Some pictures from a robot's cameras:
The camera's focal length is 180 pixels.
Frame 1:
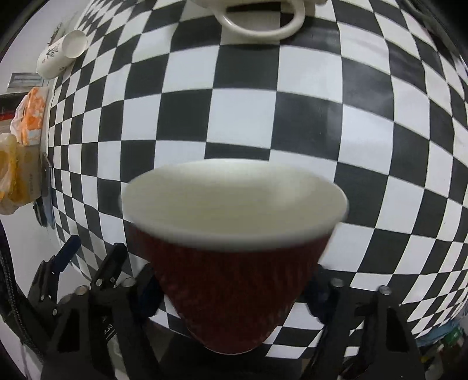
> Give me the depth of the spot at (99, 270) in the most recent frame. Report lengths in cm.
11.4 centimeters
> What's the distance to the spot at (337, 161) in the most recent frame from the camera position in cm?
9.8 centimeters
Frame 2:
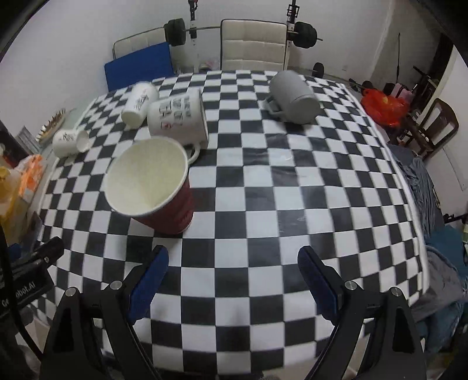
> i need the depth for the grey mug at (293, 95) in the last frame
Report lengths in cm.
28.9 centimeters
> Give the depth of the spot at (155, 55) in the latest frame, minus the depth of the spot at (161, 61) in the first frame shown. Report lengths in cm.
68.9 centimeters
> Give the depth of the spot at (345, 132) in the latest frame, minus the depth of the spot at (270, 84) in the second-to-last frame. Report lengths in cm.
24.5 centimeters
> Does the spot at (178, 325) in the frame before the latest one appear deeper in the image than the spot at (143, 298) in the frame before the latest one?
Yes
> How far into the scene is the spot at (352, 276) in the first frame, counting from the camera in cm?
11.2 centimeters
